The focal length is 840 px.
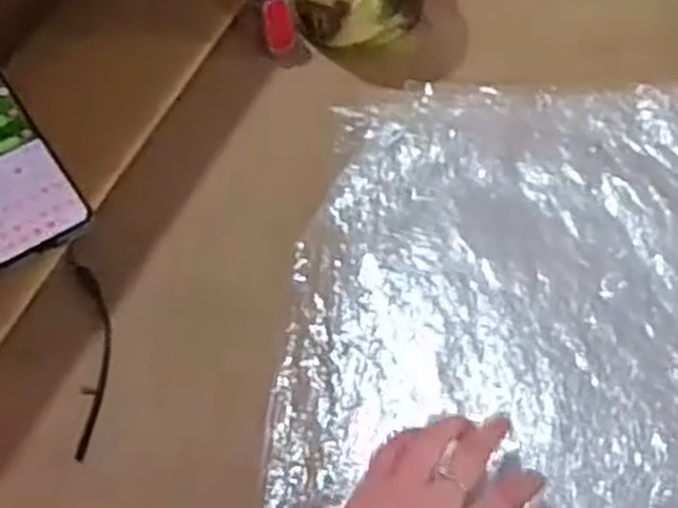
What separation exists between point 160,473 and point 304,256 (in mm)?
176

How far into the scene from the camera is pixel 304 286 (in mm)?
600

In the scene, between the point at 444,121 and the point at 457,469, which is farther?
the point at 444,121

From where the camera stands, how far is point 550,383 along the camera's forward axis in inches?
21.68

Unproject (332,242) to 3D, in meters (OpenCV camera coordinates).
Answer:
(-0.003, -0.007, 0.614)

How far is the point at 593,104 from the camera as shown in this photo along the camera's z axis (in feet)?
2.17

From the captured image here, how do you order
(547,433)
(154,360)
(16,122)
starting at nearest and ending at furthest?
(547,433) → (154,360) → (16,122)

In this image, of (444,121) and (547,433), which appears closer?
(547,433)

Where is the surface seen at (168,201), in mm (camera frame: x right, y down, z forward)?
(-123, -37, 645)

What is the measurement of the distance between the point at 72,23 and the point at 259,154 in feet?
0.64

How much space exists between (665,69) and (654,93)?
64 millimetres

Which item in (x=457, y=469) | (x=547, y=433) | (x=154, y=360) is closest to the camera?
(x=457, y=469)

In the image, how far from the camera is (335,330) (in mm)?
582

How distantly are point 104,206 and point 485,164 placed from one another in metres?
0.28

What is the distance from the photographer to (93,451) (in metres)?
0.56

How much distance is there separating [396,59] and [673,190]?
24.8 centimetres

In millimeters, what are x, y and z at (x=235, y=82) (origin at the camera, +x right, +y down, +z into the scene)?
(-79, -134, 699)

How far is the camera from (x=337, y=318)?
587mm

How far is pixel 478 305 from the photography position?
1.917ft

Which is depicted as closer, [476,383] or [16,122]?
[476,383]

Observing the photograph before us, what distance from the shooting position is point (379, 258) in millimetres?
605

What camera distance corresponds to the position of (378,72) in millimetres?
696

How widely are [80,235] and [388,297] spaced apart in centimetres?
22.2
